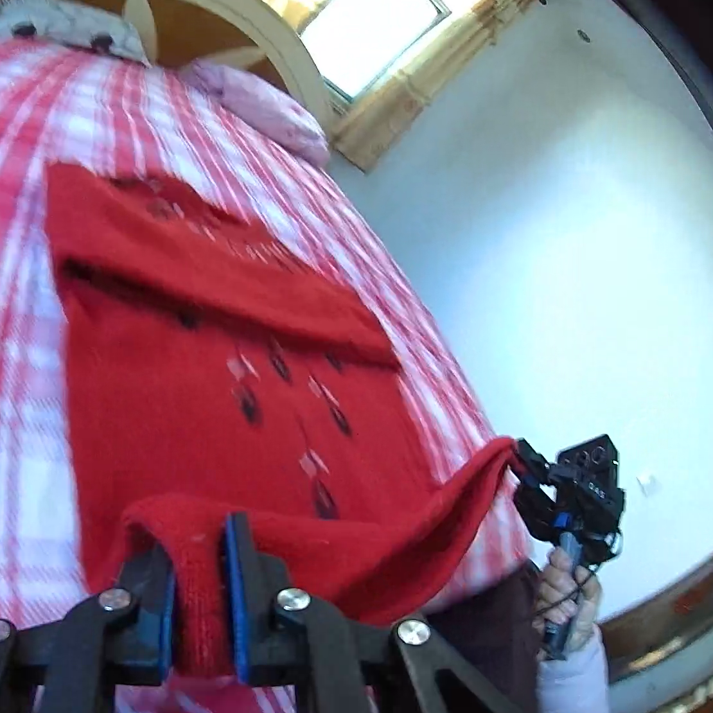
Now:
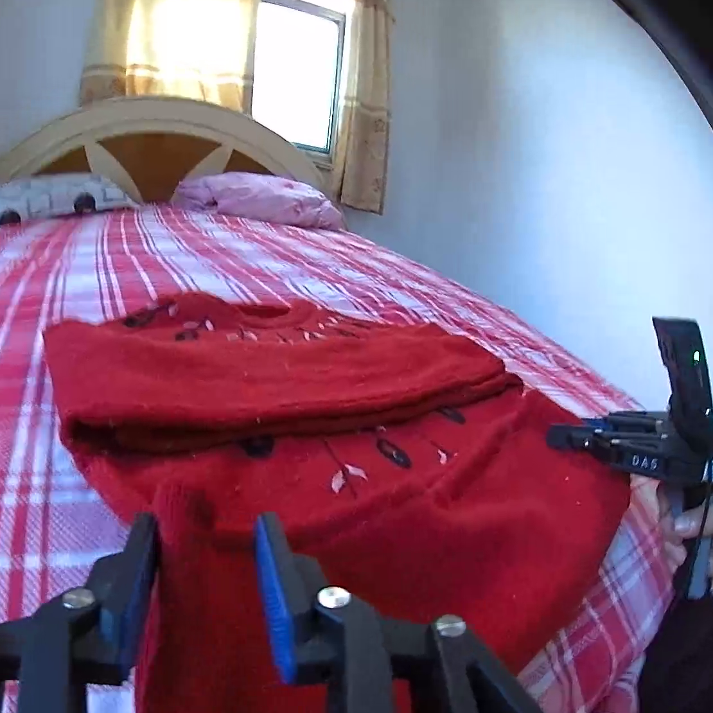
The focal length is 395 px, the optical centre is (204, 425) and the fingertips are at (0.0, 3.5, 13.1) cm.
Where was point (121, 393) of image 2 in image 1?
[104, 246]
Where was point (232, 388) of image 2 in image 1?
[186, 272]
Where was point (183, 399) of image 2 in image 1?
[149, 267]
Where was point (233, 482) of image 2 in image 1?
[167, 340]
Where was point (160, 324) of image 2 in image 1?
[140, 194]
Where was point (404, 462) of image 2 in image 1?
[286, 378]
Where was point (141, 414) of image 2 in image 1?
[122, 268]
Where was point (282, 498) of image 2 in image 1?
[197, 366]
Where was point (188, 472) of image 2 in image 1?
[136, 319]
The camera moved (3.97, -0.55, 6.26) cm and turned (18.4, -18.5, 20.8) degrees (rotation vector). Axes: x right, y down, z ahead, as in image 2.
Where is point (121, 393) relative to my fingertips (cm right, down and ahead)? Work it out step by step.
Match in image 1: (104, 246)
Lens distortion: too large to triangulate
Depth by eye ≈ 21.0 cm
Right of the camera = (x − centre x) × depth / focal length = (121 − 204) × 21.0 / 395 = -4.4 cm
Down from the camera = (y − centre y) × depth / focal length = (393 − 425) × 21.0 / 395 = -1.7 cm
Offset = (right, down, depth) − fingertips = (-4.4, -1.7, 21.0) − (0.0, 3.5, 13.1) = (-4.4, -5.2, 7.9) cm
Is that point where the fingertips would close? no
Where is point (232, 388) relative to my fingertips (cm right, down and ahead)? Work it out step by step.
Match in image 1: (186, 272)
Lens distortion: too large to triangulate
Depth by eye ≈ 23.9 cm
Right of the camera = (x − centre x) × depth / focal length = (232 − 204) × 23.9 / 395 = 1.7 cm
Down from the camera = (y − centre y) × depth / focal length = (388 − 425) × 23.9 / 395 = -2.2 cm
Offset = (right, down, depth) − fingertips = (1.7, -2.2, 23.9) − (0.0, 3.5, 13.1) = (1.7, -5.7, 10.8) cm
Is that point where the fingertips would close? no
